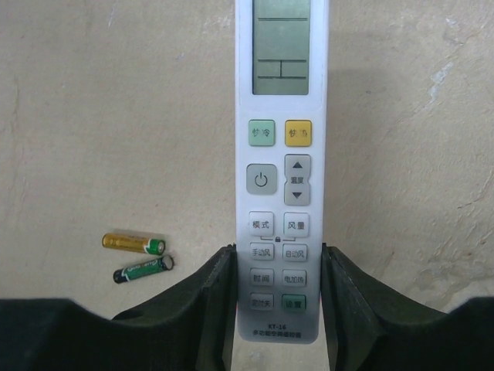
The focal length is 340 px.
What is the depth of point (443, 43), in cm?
17.3
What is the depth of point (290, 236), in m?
0.134
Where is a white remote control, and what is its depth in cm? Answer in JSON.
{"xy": [282, 26], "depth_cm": 12.3}
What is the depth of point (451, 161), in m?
0.178
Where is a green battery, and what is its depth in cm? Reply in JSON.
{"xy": [161, 264], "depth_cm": 21.6}
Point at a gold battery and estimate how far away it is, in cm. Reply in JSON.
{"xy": [134, 243], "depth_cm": 21.9}
